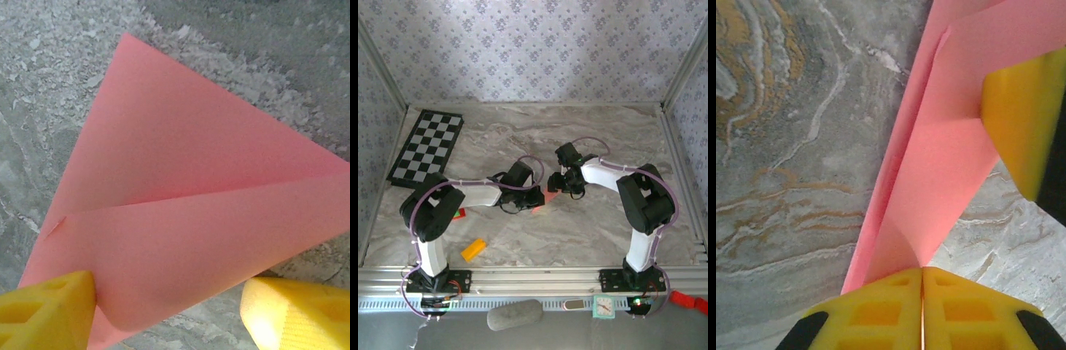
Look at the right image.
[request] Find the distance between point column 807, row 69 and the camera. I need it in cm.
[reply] 6.8 cm.
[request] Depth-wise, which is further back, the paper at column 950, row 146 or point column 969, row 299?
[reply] The paper at column 950, row 146.
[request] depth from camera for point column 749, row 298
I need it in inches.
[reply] 2.8 in.
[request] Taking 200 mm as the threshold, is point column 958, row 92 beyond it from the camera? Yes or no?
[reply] No.
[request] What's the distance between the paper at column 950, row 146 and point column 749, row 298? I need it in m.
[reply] 0.070 m.
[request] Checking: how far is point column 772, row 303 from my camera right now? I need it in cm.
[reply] 7.5 cm.
